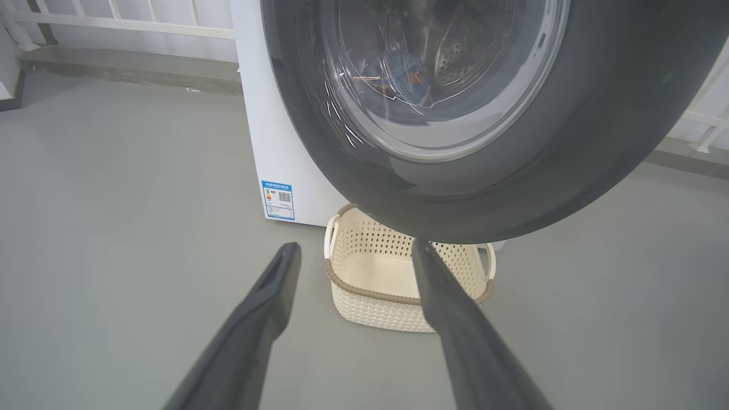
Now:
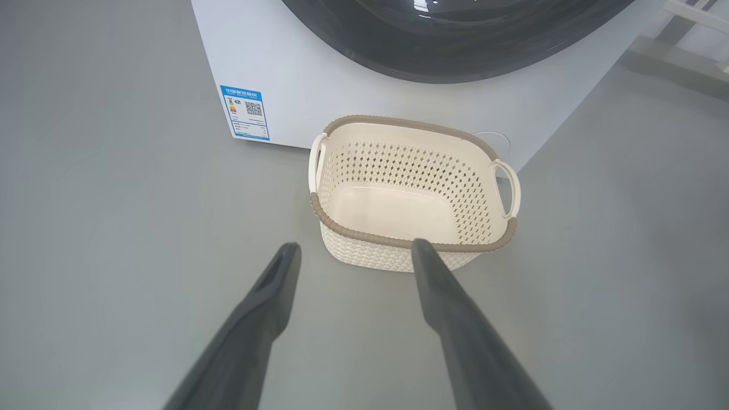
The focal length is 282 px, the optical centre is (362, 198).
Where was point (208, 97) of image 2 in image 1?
[248, 187]
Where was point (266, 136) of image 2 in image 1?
[292, 217]
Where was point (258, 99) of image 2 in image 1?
[289, 190]
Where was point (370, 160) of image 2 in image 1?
[374, 235]
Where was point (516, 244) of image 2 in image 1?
[506, 308]
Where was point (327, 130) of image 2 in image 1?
[340, 212]
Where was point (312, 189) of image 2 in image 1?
[326, 256]
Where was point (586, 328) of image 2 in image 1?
[579, 387]
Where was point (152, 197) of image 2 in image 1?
[199, 265]
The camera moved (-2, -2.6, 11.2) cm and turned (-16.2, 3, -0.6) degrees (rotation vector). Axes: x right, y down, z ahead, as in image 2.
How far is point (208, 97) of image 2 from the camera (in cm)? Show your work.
Match in image 1: (248, 187)
Lens distortion: small
Corrected for the turn = (248, 187) rotated by (16.2, -3, 0.6) degrees = (224, 101)
Shift in x = 224 - 208 = 16 px
Pixels from centre = 224 - 362 = -138 px
Depth = (focal length * move right - pixels from centre * move ahead) / shift = (282 * (-2) - (-138) * 11.2) / 16 = (-564 - (-1545.6)) / 16 = 981.6 / 16 = 61.4 cm
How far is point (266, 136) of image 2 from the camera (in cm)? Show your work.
Match in image 1: (292, 217)
Lens distortion: small
Corrected for the turn = (292, 217) rotated by (16.2, -3, 0.6) degrees = (275, 135)
Shift in x = 275 - 266 = 9 px, too small to triangulate
Estimated depth: about 52.2 cm
